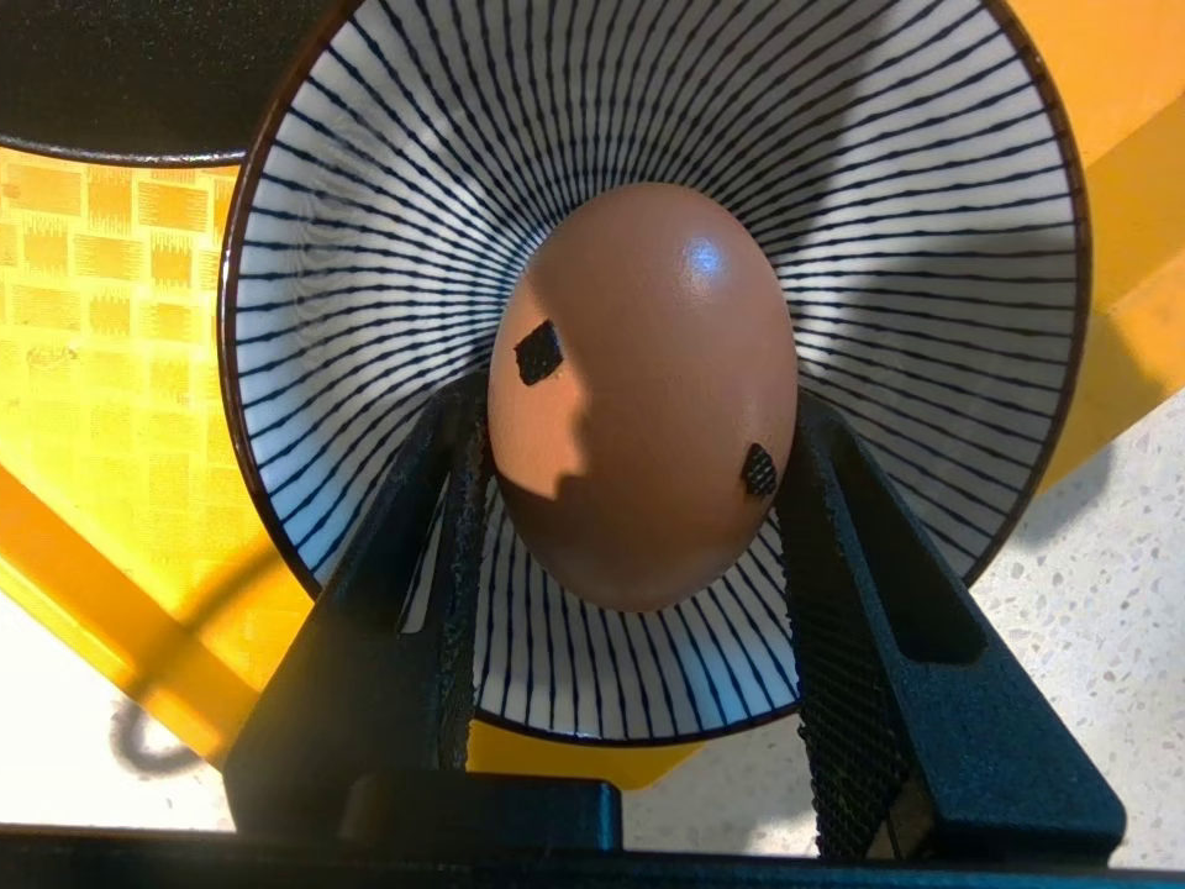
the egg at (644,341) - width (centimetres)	3.9
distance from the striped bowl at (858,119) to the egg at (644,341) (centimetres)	5.8
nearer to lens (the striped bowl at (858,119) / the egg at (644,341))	egg
